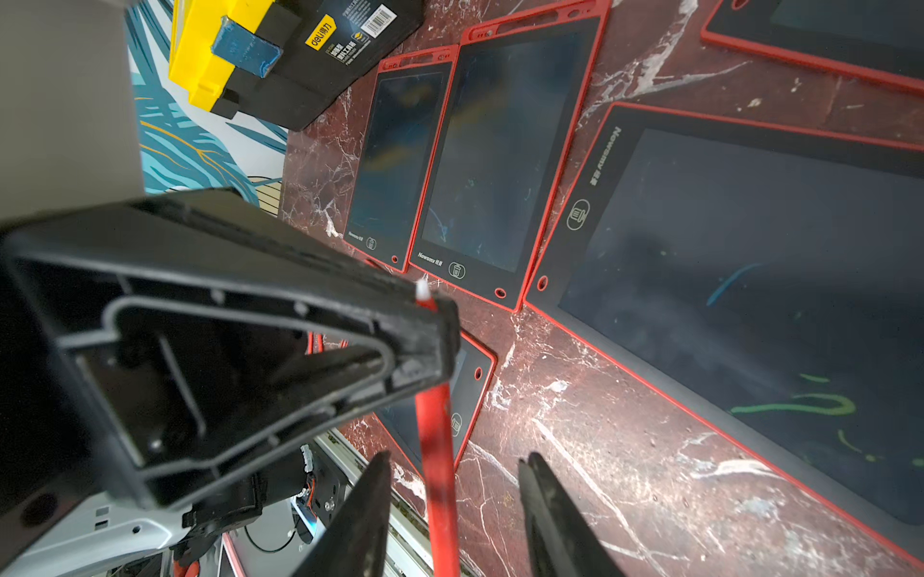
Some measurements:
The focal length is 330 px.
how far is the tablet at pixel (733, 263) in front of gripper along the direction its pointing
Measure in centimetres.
About 9.8 cm.
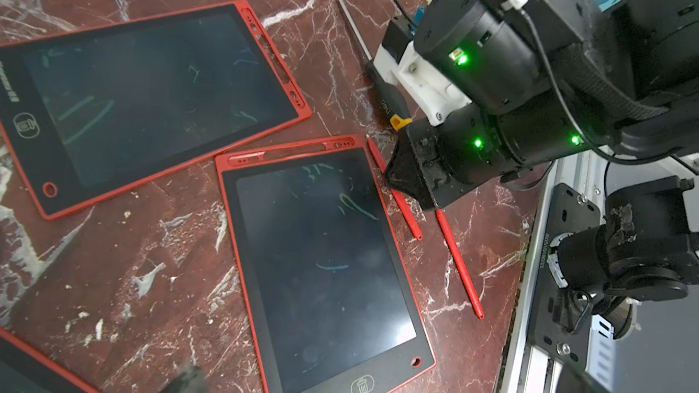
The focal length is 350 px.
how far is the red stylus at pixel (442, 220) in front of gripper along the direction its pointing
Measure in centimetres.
About 25.4 cm.
